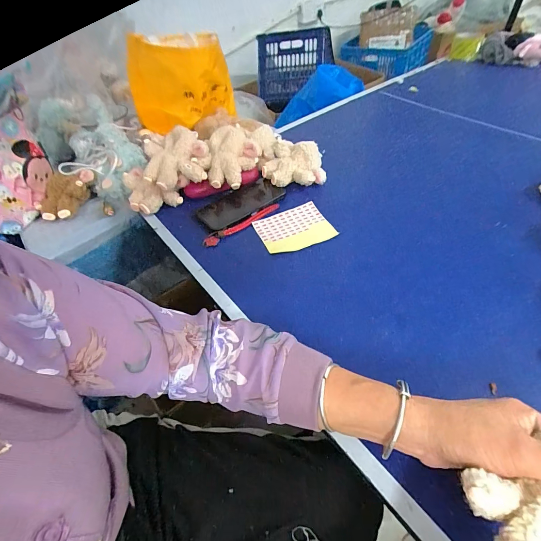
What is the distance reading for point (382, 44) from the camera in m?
1.827

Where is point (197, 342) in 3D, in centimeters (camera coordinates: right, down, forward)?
(-7.2, 7.2, 31.3)

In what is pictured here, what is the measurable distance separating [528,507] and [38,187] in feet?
2.694

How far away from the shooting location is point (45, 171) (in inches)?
25.23

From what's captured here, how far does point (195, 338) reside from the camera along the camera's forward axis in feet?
1.035

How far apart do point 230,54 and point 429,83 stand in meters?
0.847

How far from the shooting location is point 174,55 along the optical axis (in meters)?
0.618

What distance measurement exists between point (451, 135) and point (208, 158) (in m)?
0.515

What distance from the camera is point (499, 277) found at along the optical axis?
17.56 inches

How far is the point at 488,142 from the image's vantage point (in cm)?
64.6

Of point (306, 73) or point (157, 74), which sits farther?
point (306, 73)

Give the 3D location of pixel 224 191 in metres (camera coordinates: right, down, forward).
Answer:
(-0.087, -0.148, 0.591)

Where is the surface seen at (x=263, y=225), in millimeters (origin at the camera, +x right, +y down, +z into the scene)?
(-12, -79, 552)

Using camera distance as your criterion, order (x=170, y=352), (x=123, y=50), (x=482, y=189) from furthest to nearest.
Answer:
(x=123, y=50) → (x=482, y=189) → (x=170, y=352)

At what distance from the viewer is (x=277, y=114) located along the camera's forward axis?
1400 mm

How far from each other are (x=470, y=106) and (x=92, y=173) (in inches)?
37.82

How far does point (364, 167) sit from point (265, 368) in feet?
1.744

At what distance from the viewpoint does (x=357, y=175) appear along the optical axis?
0.666 meters

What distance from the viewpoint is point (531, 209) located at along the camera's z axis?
532 mm

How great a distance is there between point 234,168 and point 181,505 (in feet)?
1.686

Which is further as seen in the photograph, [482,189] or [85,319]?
[482,189]

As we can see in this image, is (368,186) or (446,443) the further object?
(368,186)

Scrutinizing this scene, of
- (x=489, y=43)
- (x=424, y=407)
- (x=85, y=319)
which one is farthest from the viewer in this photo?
(x=489, y=43)
